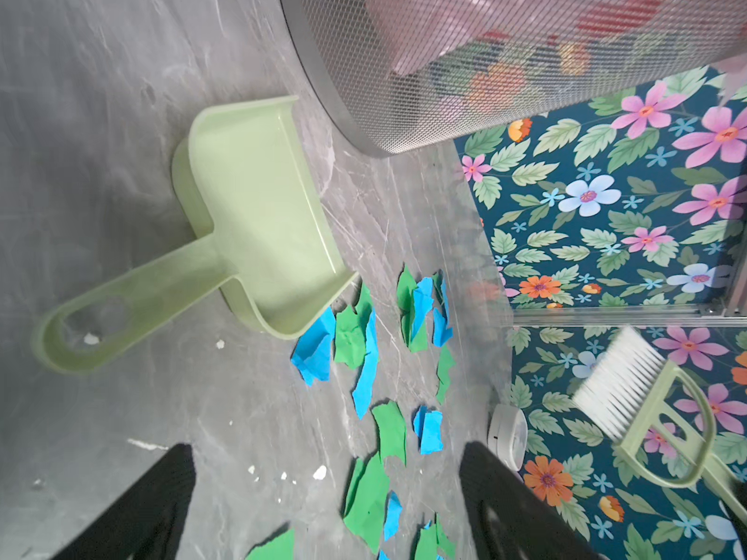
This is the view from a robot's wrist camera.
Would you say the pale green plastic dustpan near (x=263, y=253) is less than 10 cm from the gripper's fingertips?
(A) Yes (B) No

(B) No

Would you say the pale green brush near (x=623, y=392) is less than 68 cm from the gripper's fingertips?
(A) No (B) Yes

(B) Yes

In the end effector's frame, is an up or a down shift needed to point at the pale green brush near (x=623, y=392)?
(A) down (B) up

(A) down

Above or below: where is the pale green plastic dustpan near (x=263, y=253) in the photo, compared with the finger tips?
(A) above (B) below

(A) above

